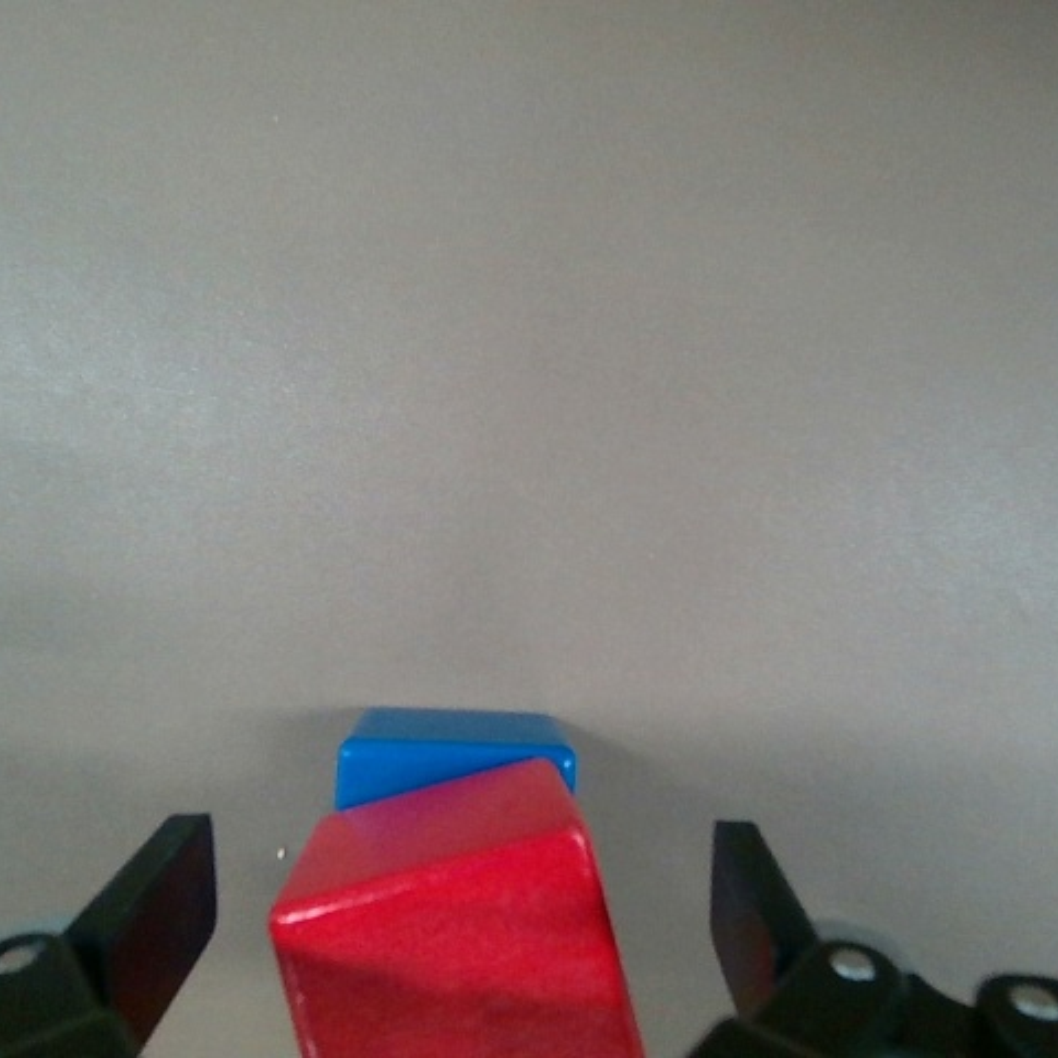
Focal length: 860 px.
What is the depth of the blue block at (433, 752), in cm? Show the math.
Actual span ≈ 5.0 cm
Opposite edges: (339, 760), (567, 741)
Span in pixels = √((567 − 339)² + (760 − 741)²) = 229 px
Depth = focal length × actual span ÷ span in pixels = 860 × 5.0 ÷ 229 = 18.8 cm
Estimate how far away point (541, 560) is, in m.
0.229
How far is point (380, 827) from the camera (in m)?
0.161
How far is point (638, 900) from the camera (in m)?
0.227
